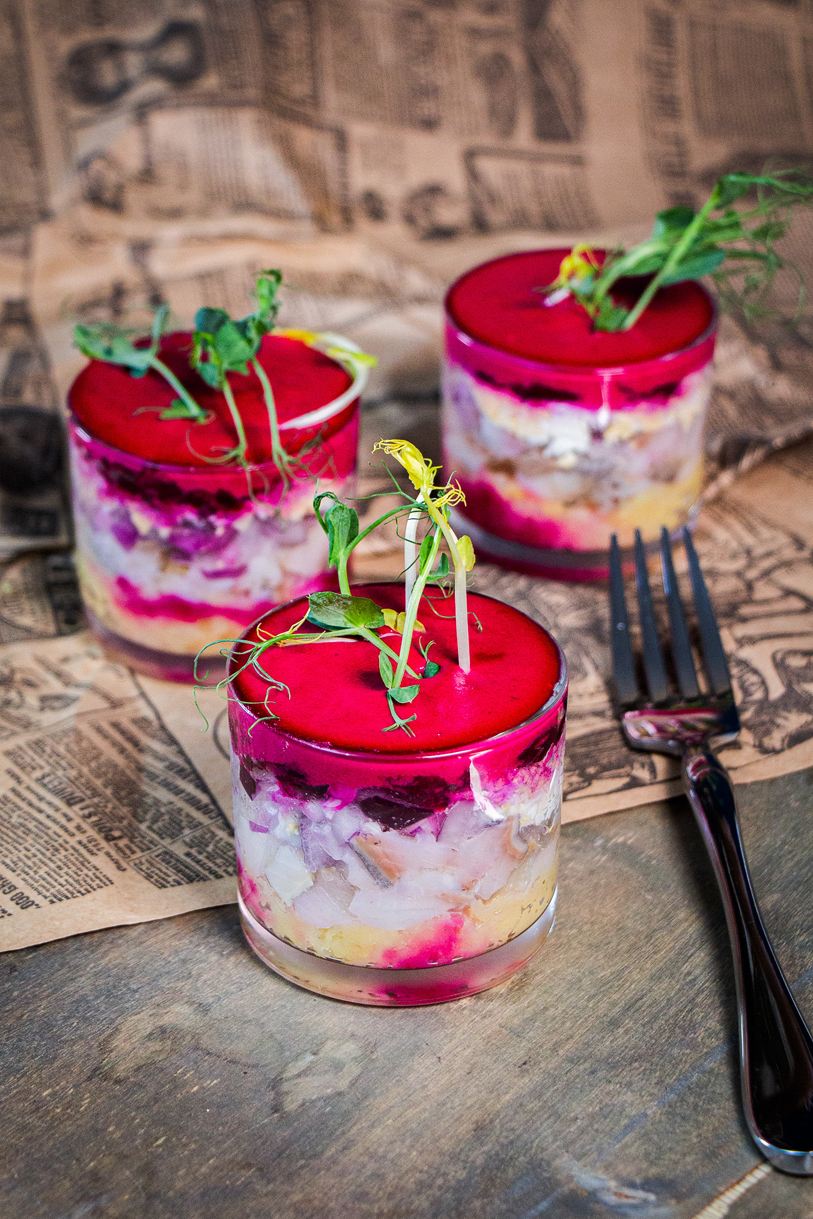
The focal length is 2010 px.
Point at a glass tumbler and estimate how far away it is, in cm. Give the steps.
Pixel: (398, 852)
Edge pixels: (240, 859), (554, 845)
Span in pixels = √((554 − 240)² + (859 − 845)²) = 314 px
Actual span ≈ 7.0 cm
Distance from the camera = focal length × actual span ÷ span in pixels = 2010 × 7.0 ÷ 314 = 44.8 cm
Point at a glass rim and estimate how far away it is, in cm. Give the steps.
Pixel: (418, 754)
Edge pixels: (231, 700), (562, 698)
Span in pixels = √((562 − 231)² + (700 − 698)²) = 331 px
Actual span ≈ 7.2 cm
Distance from the camera = focal length × actual span ÷ span in pixels = 2010 × 7.2 ÷ 331 = 43.7 cm
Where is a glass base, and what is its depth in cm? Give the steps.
Pixel: (396, 980)
Edge pixels: (265, 963), (526, 963)
Span in pixels = 526 − 265 = 261 px
Actual span ≈ 6.1 cm
Distance from the camera = focal length × actual span ÷ span in pixels = 2010 × 6.1 ÷ 261 = 47.0 cm
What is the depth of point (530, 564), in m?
0.655
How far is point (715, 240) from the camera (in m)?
0.630
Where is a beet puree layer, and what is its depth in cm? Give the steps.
Pixel: (439, 701)
Edge pixels: (237, 691), (559, 669)
Span in pixels = √((559 − 237)² + (691 − 669)²) = 323 px
Actual span ≈ 7.3 cm
Distance from the camera = focal length × actual span ÷ span in pixels = 2010 × 7.3 ÷ 323 = 45.4 cm
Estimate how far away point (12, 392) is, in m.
0.759
